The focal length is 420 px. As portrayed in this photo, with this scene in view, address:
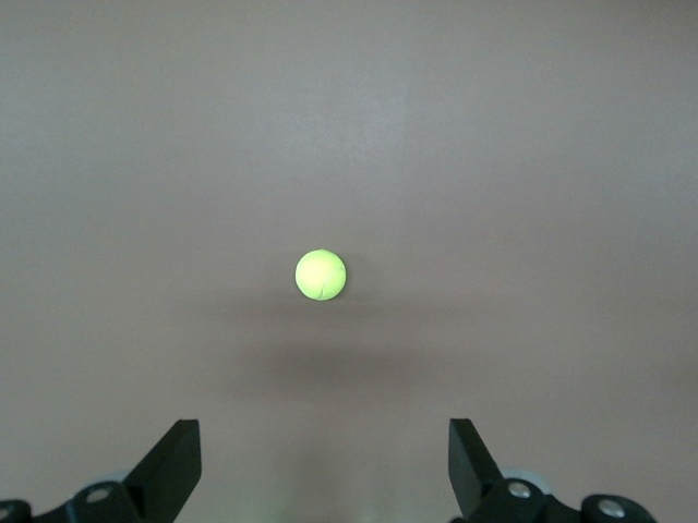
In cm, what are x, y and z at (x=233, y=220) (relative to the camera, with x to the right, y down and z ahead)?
(-16.1, -6.2, 57.3)

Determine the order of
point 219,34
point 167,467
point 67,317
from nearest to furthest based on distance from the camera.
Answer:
point 167,467
point 219,34
point 67,317

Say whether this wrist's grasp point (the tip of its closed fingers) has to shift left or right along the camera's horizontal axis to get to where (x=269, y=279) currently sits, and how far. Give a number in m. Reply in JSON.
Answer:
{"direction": "left", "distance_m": 0.104}

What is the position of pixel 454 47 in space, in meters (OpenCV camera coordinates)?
(0.129, -0.277, 0.530)

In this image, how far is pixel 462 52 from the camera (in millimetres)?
532

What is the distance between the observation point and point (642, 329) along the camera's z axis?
596mm

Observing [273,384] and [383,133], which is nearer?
[383,133]

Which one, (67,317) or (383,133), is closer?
(383,133)

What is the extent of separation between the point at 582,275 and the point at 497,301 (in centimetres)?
12.2

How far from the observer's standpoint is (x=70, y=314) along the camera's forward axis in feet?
1.967

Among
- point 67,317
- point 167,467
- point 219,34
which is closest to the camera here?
point 167,467

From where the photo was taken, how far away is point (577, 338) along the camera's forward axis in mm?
599

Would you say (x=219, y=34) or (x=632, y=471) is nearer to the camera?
(x=219, y=34)

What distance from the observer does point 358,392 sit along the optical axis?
617 millimetres

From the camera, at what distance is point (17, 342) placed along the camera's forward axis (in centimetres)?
60.8

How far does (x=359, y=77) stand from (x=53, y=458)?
71.6cm

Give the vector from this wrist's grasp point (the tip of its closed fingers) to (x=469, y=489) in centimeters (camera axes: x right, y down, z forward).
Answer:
(4.5, 0.4, -4.0)

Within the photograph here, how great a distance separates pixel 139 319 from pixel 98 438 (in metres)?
0.204

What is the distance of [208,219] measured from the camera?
1.881 feet

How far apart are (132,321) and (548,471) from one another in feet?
2.147

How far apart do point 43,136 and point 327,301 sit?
0.438m

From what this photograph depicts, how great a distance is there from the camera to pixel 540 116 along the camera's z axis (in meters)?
0.545

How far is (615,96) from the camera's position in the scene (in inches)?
21.25

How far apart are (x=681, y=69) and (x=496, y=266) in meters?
0.336

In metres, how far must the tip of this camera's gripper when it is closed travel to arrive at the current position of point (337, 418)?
0.489

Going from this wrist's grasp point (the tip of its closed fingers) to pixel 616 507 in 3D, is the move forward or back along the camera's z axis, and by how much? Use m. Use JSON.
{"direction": "back", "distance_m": 0.070}

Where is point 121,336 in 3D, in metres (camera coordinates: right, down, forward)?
(-0.332, 0.101, 0.605)
